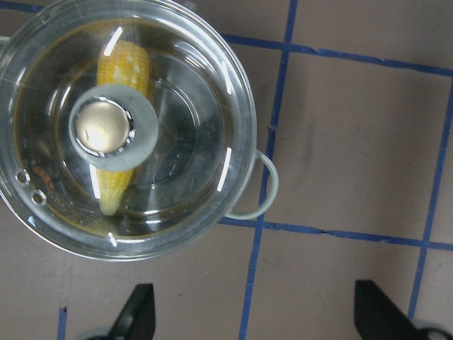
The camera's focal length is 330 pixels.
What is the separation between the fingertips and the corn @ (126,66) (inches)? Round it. I estimate 10 inches.
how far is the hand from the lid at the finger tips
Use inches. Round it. 6 inches away.
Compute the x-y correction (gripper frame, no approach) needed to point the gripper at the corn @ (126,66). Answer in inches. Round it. Shift 5 inches left and 6 inches up.
